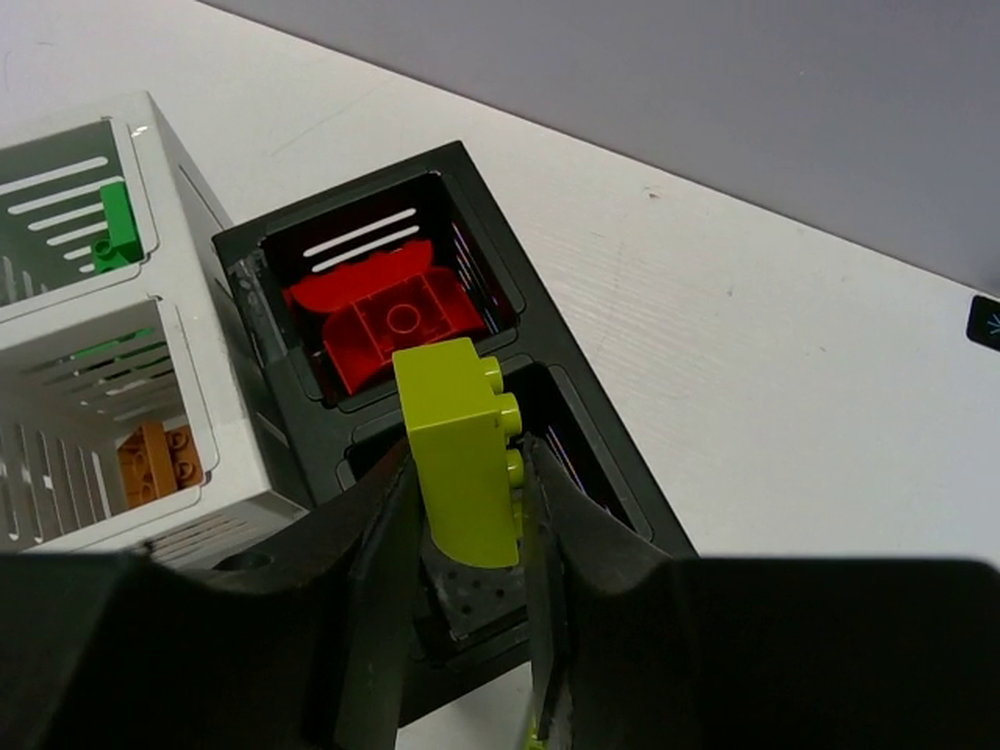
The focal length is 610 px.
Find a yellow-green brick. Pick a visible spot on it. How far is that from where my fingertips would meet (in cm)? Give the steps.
Where the fingertips would meet: at (474, 452), depth ~ 14.9 cm
Yellow-green brick: at (457, 450), depth ~ 12.9 cm
Forward = object depth - fingertip depth = 12.9 - 14.9 = -2.0 cm
Right of the fingertips ~ -0.3 cm
Down from the fingertips ~ -0.3 cm
Straight-line distance = sqrt(forward**2 + right**2 + down**2) = sqrt((-2.0)**2 + (-0.3)**2 + (-0.3)**2) = 2.0 cm
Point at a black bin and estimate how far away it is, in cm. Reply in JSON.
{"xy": [469, 203], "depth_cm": 23.9}
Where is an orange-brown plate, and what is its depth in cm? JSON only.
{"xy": [153, 460], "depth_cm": 28.2}
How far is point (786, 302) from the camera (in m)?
0.374
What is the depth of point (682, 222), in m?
0.392
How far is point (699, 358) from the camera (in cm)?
36.1
